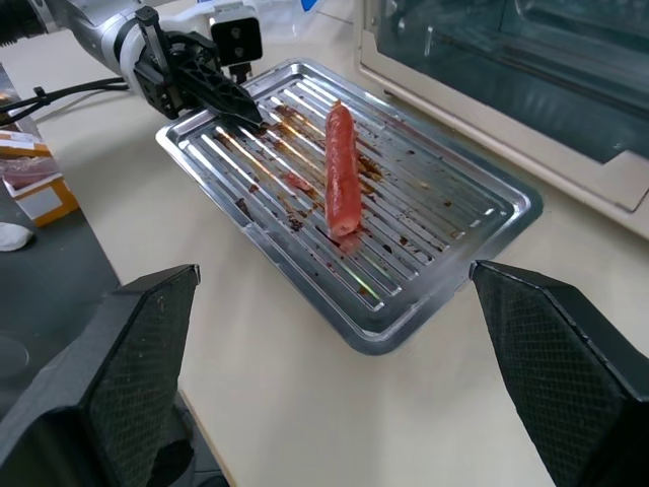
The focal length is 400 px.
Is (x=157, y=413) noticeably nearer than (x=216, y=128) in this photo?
Yes

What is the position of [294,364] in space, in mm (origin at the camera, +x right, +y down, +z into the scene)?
(-13, 64, 211)

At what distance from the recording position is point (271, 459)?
0.182 meters

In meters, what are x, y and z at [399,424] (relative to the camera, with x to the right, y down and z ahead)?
(0.037, 0.085, 0.186)

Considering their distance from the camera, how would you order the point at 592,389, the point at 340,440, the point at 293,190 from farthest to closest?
the point at 293,190 → the point at 340,440 → the point at 592,389

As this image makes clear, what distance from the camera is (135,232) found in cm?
29.5

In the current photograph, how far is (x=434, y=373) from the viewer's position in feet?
0.650

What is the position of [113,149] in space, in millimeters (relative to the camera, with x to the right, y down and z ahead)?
(-197, -89, 378)

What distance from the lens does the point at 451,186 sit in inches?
10.92

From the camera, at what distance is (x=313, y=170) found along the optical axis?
11.67 inches

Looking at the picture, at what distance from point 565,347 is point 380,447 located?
0.137 metres

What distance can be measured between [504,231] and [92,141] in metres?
0.379

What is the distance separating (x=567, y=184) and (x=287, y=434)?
0.744 feet

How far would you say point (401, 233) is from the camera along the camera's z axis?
25.7 cm

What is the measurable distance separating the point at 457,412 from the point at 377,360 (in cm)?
4.4

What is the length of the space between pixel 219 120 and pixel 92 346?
0.294 metres

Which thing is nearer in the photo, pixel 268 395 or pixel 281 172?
pixel 268 395

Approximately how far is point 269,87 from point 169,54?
93 millimetres

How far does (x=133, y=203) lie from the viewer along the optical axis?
321mm

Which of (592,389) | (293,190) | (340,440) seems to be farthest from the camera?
(293,190)

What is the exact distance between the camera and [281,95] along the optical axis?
353 millimetres

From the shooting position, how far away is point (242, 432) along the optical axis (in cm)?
19.2
